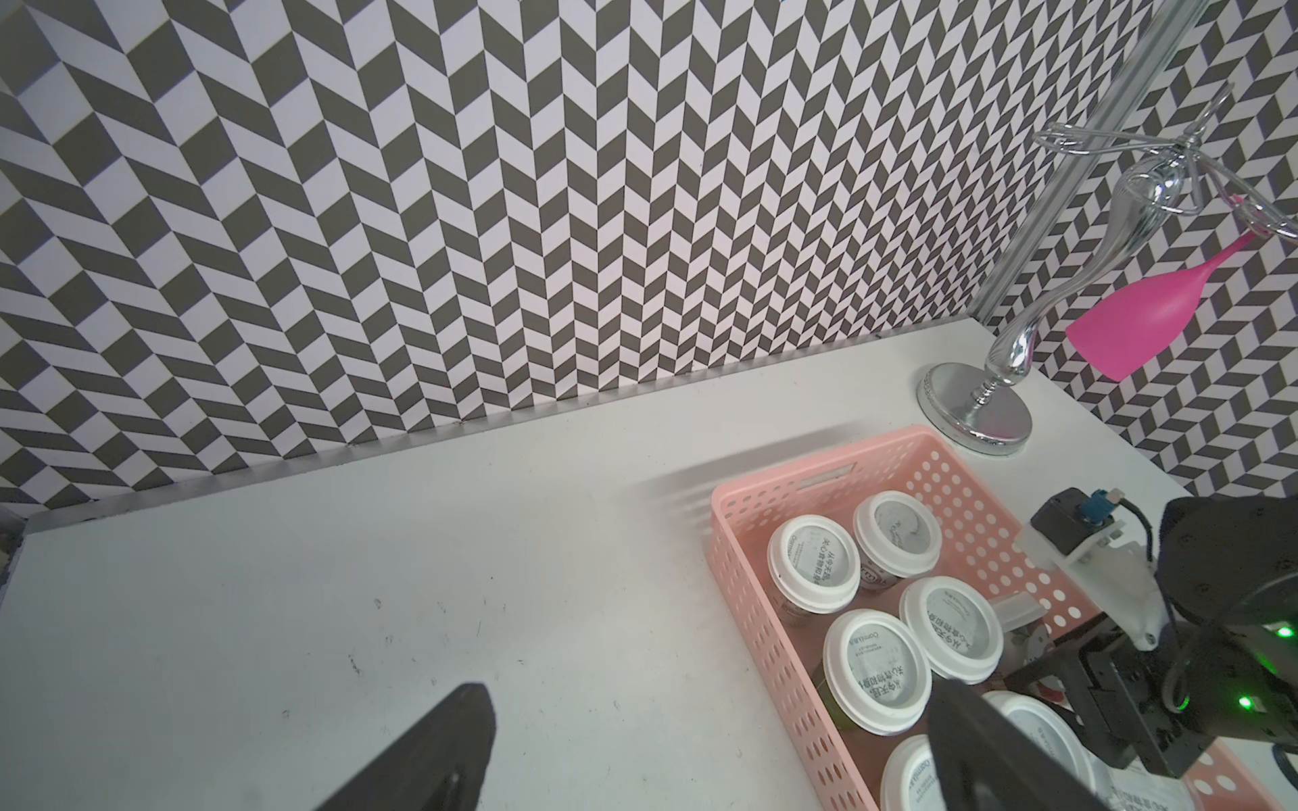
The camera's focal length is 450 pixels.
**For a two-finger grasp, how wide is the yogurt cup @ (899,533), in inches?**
2.9

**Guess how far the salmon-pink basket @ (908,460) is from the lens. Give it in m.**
0.472

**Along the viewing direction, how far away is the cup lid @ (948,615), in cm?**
34.4

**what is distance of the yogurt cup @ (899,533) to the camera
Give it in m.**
0.384

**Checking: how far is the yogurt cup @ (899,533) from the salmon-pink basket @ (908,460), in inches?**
4.5

